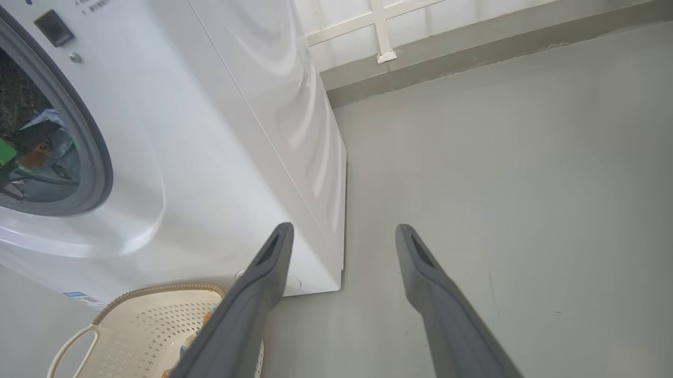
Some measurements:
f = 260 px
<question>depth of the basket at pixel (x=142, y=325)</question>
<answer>Approx. 451 mm</answer>
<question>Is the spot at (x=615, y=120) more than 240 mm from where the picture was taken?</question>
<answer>Yes</answer>
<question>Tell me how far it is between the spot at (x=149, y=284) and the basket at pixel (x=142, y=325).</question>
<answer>Approx. 90 mm</answer>
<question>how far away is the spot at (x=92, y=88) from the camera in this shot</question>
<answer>Approx. 217 mm</answer>
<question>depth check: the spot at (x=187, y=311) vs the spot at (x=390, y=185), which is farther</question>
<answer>The spot at (x=390, y=185)</answer>
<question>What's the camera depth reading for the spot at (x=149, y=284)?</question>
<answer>Approx. 433 mm</answer>
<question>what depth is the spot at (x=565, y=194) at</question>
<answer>Approx. 422 mm</answer>
